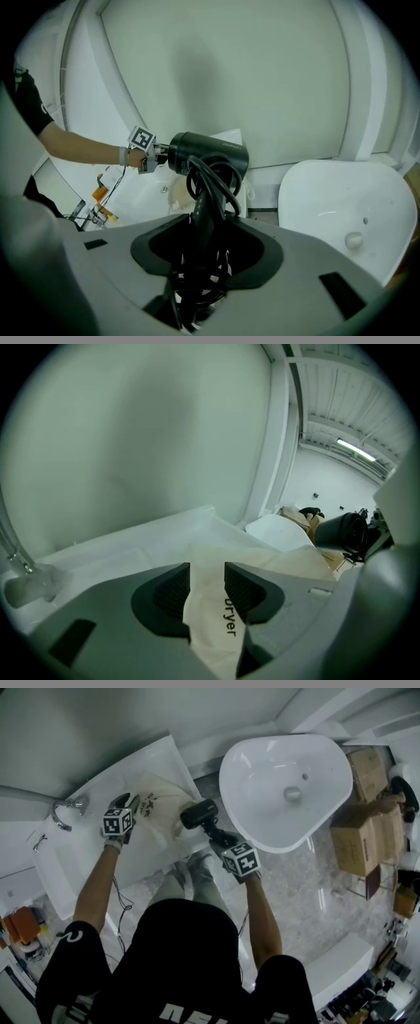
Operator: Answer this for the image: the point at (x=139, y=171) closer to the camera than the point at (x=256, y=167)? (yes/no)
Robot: yes
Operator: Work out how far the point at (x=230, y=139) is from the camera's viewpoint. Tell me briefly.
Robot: The depth of the point at (x=230, y=139) is 0.495m.
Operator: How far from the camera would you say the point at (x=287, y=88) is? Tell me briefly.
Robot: The distance between the lens and the point at (x=287, y=88) is 0.361m.
